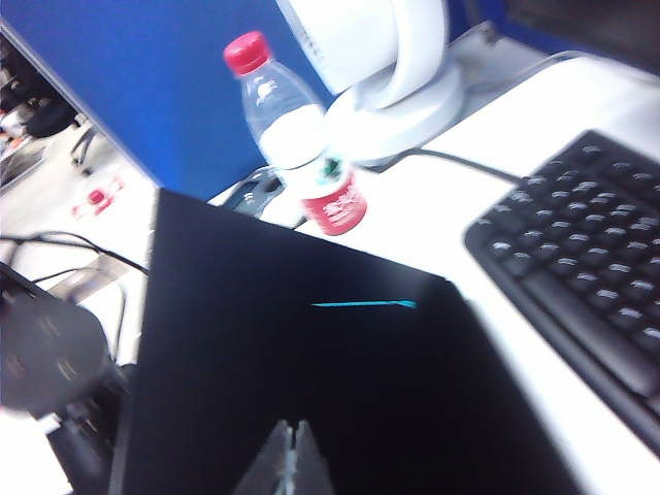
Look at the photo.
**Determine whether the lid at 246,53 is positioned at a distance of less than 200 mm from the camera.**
No

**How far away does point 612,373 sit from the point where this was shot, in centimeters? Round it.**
That's 28 cm.

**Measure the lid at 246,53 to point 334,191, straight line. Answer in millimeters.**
Roughly 133 mm in a straight line.

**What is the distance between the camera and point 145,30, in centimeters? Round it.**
It's about 61 cm away.

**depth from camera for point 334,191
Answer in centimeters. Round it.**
Point 334,191 sits about 41 cm away.

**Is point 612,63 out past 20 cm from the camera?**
Yes

